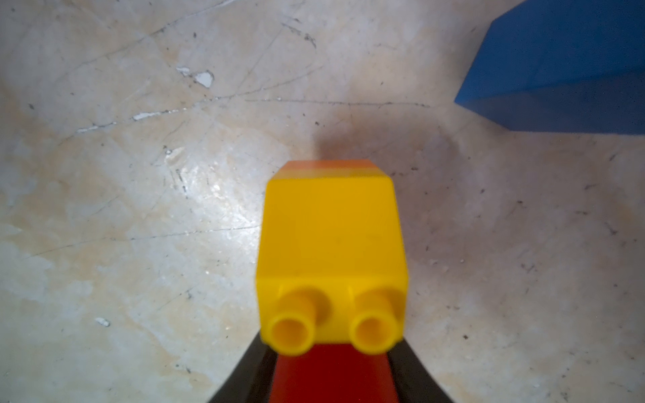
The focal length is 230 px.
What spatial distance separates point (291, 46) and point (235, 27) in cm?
2.4

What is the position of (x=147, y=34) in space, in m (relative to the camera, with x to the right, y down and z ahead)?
(-0.074, -0.063, 0.094)

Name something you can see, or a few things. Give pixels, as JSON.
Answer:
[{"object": "yellow prong", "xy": [331, 236]}]

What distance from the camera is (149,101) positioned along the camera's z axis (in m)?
0.100

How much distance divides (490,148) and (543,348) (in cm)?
12.5

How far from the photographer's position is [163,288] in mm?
126

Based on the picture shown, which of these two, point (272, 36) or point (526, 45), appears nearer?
point (526, 45)

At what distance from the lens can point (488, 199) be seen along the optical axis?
11.3 centimetres

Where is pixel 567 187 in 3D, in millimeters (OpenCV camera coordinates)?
(120, -5, 111)

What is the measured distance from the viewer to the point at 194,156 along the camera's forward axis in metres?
0.107

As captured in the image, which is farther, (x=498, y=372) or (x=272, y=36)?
(x=498, y=372)

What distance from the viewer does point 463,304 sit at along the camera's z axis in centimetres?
12.9

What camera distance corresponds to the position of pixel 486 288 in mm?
126

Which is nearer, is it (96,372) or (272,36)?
(272,36)

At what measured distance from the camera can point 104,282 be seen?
0.125 metres

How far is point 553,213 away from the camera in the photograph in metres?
0.115

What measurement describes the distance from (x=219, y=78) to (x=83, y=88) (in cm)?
6.1

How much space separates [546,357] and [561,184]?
10.5 cm
